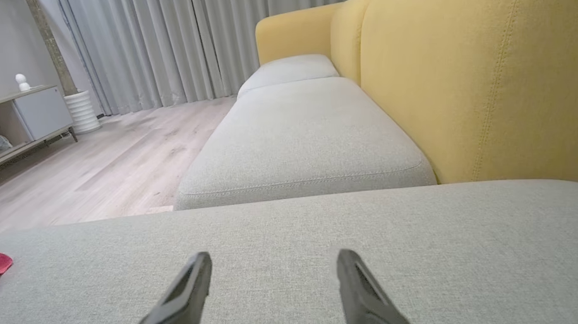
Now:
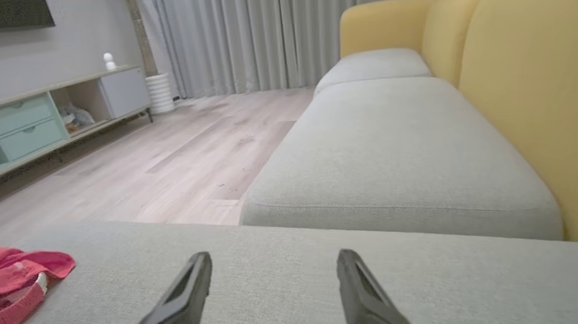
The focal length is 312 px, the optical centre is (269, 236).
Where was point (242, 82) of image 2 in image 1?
[168, 95]
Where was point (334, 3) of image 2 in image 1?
[248, 17]
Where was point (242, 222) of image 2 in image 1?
[175, 210]
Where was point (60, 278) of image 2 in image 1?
[0, 273]
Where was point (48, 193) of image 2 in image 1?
out of view
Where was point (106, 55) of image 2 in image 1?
[18, 76]
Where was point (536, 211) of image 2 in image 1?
[412, 170]
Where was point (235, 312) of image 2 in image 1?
[166, 267]
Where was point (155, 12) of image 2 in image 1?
[67, 30]
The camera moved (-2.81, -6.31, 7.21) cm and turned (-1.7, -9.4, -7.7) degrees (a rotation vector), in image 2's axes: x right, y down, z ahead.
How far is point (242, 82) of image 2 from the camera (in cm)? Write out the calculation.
Match in image 1: (168, 95)
Lens distortion: small
With the camera's turn undone = (168, 95) rotated by (1.7, 9.4, 7.7) degrees = (241, 80)
Shift in y = 80 - 82 = -2 px, too small to triangulate
Depth by eye ≈ 360.5 cm
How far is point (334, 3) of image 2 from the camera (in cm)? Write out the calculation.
Match in image 1: (248, 17)
Lens distortion: small
With the camera's turn undone = (248, 17) rotated by (1.7, 9.4, 7.7) degrees = (330, 3)
Shift in x = 330 - 334 = -4 px, too small to triangulate
Depth by eye ≈ 296.7 cm
